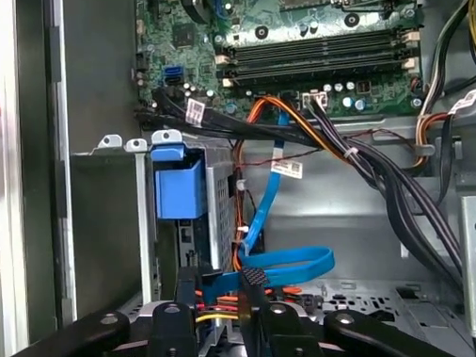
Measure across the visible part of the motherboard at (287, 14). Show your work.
True span ≈ 24.9 cm
Edge pixels: (136, 14), (420, 14)
Span in pixels = 420 - 136 = 284 px
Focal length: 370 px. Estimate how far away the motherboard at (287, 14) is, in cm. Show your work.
Distance from the camera = focal length · true span / span in pixels = 370 · 24.9 / 284 = 32.4 cm
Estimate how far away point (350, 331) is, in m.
0.102
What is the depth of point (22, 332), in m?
0.415
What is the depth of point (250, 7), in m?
0.335
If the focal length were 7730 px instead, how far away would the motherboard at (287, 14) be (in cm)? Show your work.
Distance from the camera = focal length · true span / span in pixels = 7730 · 24.9 / 284 = 677.7 cm
